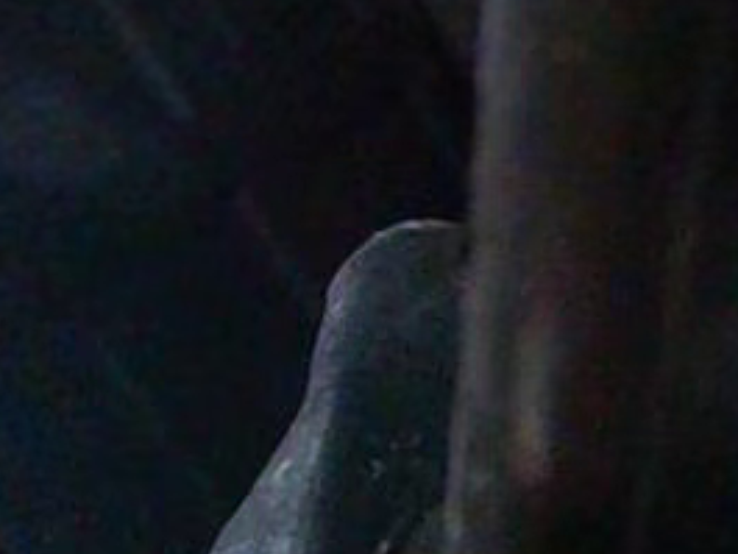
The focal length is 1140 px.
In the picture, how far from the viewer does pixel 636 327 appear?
5.4 centimetres

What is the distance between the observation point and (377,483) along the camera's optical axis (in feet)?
0.218

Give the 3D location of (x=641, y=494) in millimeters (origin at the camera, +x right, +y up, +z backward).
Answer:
(14, -11, -57)

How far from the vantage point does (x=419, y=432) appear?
0.068 m

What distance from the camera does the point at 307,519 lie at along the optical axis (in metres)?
0.066

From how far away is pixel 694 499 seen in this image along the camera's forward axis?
5.7 cm

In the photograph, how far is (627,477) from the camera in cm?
5.7

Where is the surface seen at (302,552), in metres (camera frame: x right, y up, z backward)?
(-0.004, -0.015, -0.064)

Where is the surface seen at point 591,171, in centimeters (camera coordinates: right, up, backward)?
(1.1, 0.5, -5.4)

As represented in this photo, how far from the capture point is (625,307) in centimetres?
5.4

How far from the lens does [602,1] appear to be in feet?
0.169

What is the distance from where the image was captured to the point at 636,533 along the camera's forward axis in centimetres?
5.7
